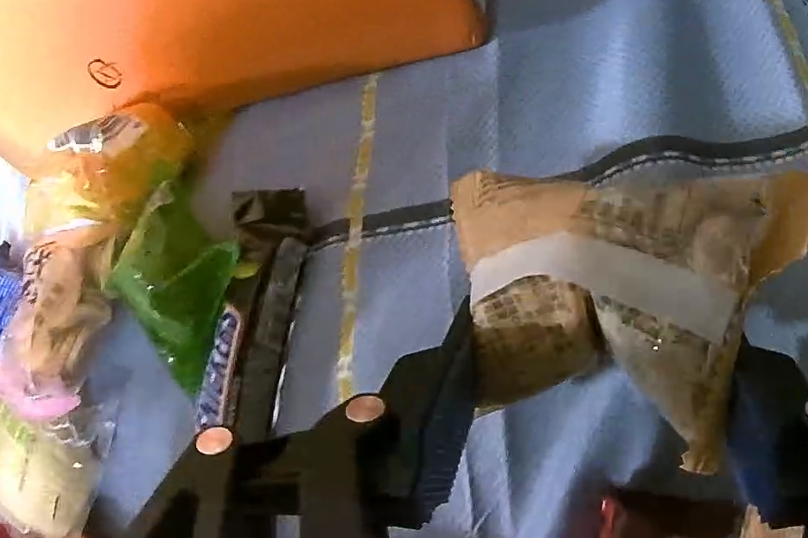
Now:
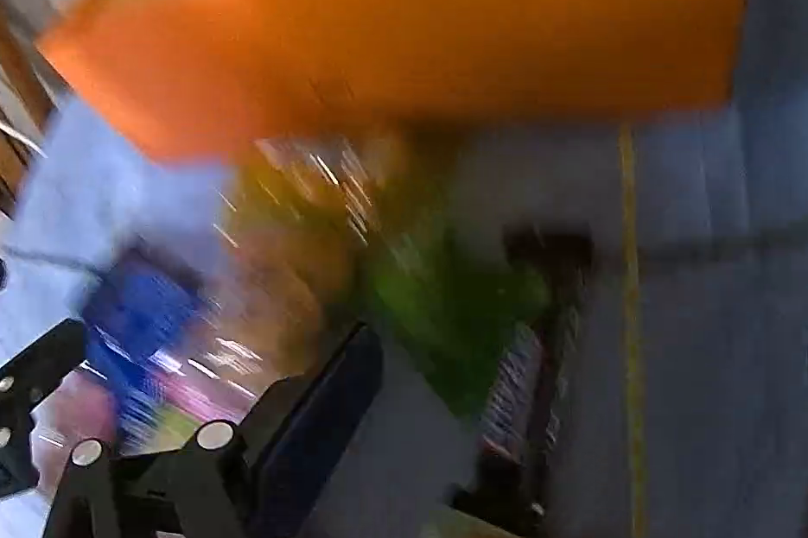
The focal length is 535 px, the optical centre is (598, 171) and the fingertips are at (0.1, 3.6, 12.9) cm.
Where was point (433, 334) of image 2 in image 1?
[149, 309]
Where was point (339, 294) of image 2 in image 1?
[96, 273]
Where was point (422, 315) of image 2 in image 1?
[140, 289]
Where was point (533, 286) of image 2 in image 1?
[235, 255]
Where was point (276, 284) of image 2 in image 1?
[49, 267]
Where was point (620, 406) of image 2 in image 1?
[334, 393]
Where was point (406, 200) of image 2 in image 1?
[149, 174]
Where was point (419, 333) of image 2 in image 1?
[137, 308]
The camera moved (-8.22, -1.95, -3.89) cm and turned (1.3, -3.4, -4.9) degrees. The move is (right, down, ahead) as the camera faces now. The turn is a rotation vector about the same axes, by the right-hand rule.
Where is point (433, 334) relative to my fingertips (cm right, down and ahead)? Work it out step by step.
Same point in image 1: (149, 309)
Lens distortion: too large to triangulate
Estimated depth ~ 16.1 cm
Right of the camera ~ -5.3 cm
Down from the camera ~ 5.3 cm
Offset = (right, down, depth) - fingertips = (-5.3, 5.3, 16.1) - (0.1, 3.6, 12.9) = (-5.4, 1.7, 3.2) cm
Between the fingers? no
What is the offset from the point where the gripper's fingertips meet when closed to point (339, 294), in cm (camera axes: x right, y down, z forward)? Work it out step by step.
Same point in image 1: (96, 273)
Lens distortion: too large to triangulate
Estimated depth ~ 17.2 cm
Right of the camera ~ -9.3 cm
Down from the camera ~ 4.4 cm
Offset = (right, down, depth) - fingertips = (-9.3, 4.4, 17.2) - (0.1, 3.6, 12.9) = (-9.4, 0.8, 4.3) cm
Between the fingers? no
